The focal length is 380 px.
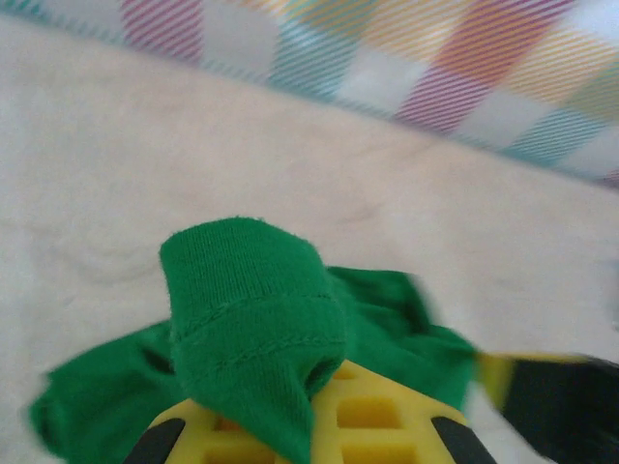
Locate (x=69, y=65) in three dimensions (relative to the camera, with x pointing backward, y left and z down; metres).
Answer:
(-0.404, 0.252, -0.181)

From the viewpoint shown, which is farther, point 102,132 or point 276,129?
point 276,129

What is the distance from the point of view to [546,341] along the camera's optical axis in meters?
0.426

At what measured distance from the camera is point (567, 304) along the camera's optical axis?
1.492 ft

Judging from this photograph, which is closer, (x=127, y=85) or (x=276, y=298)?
(x=276, y=298)

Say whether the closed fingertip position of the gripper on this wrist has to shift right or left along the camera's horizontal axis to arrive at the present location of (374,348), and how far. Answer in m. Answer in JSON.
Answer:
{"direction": "right", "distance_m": 0.063}

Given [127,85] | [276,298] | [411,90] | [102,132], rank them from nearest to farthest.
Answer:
1. [276,298]
2. [102,132]
3. [127,85]
4. [411,90]

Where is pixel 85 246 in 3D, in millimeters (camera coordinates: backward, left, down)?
(-338, 196, 11)

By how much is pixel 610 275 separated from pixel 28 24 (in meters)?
0.761

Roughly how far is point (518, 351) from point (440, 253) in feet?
0.440

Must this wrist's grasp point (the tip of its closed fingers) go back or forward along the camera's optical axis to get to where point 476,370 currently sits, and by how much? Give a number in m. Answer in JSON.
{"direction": "forward", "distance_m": 0.174}

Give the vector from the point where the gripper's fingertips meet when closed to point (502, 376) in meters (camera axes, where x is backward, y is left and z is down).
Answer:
(-0.147, -0.126, 0.056)

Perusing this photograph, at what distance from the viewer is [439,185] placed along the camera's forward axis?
473 mm

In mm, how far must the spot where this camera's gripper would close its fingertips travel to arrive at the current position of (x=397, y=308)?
304

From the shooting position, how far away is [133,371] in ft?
0.968

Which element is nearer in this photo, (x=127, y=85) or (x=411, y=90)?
(x=127, y=85)

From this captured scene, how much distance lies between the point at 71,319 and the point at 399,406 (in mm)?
328

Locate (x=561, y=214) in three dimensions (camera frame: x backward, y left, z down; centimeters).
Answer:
(-51.1, -35.0, -2.6)

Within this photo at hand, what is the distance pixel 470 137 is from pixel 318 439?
555 mm

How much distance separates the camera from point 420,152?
48.6cm

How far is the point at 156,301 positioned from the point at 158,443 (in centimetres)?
30.2

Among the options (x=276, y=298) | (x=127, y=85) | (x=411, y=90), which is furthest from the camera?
(x=411, y=90)

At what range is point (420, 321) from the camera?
0.372m

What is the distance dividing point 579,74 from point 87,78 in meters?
0.544

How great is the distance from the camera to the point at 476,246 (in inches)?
17.76

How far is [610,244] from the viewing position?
0.513m

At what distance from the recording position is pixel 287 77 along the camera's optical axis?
475mm
